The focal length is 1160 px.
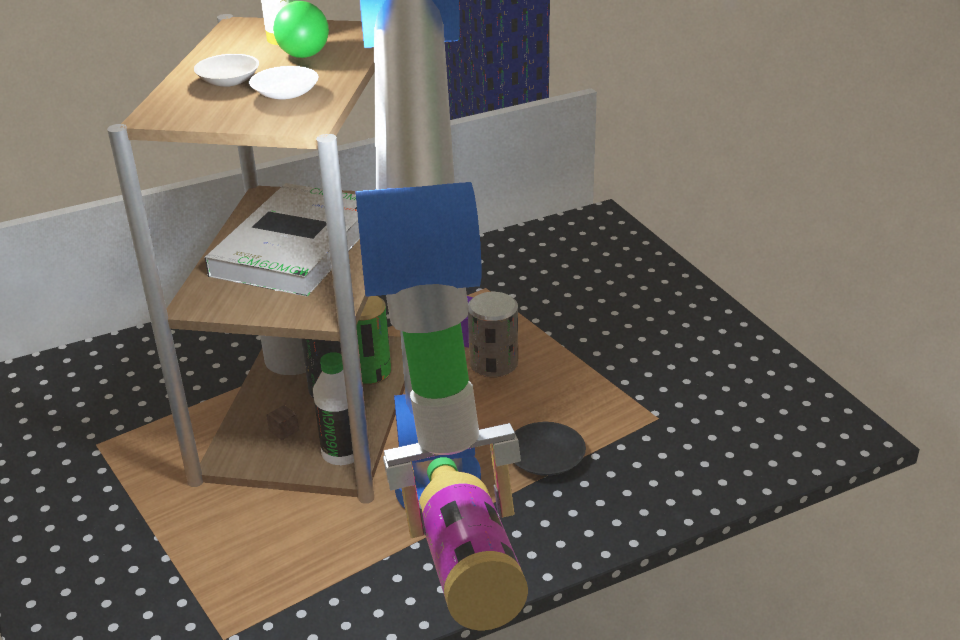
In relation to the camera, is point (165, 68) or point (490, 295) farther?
point (165, 68)

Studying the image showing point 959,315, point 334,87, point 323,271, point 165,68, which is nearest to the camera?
point 334,87

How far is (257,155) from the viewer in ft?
12.19

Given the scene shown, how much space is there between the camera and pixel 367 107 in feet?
13.13

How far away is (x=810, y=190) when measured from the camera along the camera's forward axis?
3.43m

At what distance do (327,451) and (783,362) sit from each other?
69.7cm

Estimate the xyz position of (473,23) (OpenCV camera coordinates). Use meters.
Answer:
(-0.016, -0.724, 2.827)

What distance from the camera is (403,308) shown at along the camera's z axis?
944 mm

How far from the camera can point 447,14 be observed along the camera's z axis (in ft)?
3.68

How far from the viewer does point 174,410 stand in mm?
1473

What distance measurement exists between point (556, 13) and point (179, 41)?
1.51 m

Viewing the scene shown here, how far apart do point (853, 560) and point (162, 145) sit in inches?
101.50

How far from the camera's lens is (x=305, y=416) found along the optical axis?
1.64 metres

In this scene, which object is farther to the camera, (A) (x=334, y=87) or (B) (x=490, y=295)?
(B) (x=490, y=295)

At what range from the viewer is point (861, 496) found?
2.36m

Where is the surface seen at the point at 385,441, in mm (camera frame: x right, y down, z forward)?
(-131, 169, 1610)

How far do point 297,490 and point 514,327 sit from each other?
1.300 ft
